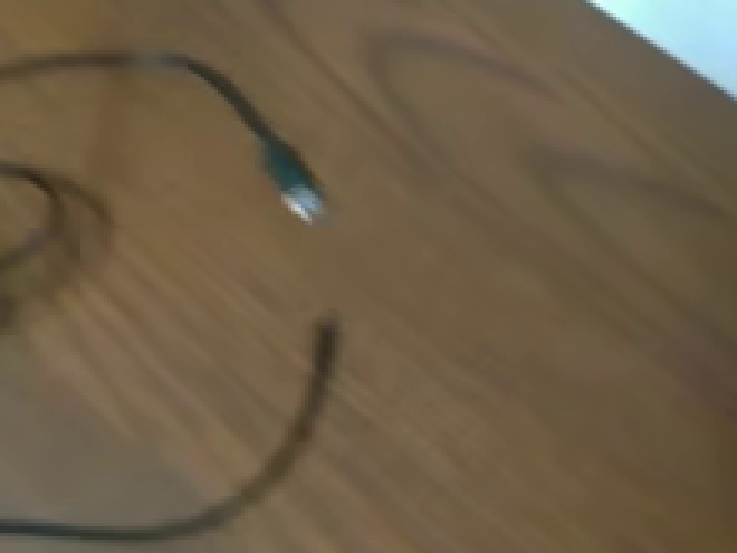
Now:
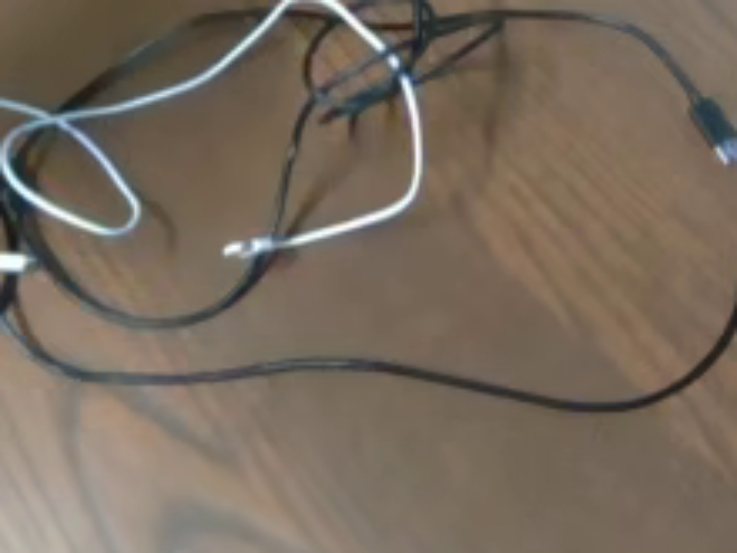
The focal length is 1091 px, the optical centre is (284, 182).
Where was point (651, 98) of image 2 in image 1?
[222, 149]
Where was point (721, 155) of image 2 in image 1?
[297, 208]
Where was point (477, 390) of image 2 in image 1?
[25, 532]
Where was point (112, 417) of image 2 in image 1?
out of view
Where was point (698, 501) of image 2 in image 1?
out of view
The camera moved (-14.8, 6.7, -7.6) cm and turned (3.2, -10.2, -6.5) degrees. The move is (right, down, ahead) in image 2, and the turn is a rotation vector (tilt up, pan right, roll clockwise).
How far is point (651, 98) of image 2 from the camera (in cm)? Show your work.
Same point in image 1: (222, 149)
Lens distortion: small
Without the rotation = (222, 149) rotated by (-3.2, 10.2, 6.5) degrees = (417, 214)
Parallax in x = 417 − 651 = -234 px
Pixels from centre = 417 − 284 = 133 px
Depth = (focal length × move right − pixels from centre × move ahead) / parallax = (1091 × (-14.8) − 133 × (-7.6)) / (-234) = (-16146.8 − (-1010.8)) / (-234) = -15136 / (-234) = 64.7 cm
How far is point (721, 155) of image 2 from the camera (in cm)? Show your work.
Same point in image 1: (297, 208)
Lens distortion: small
Without the rotation = (297, 208) rotated by (-3.2, 10.2, 6.5) degrees = (487, 283)
Parallax in x = 487 − 721 = -234 px
Pixels from centre = 487 − 284 = 203 px
Depth = (focal length × move right − pixels from centre × move ahead) / parallax = (1091 × (-14.8) − 203 × (-7.6)) / (-234) = (-16146.8 − (-1542.8)) / (-234) = -14604 / (-234) = 62.4 cm
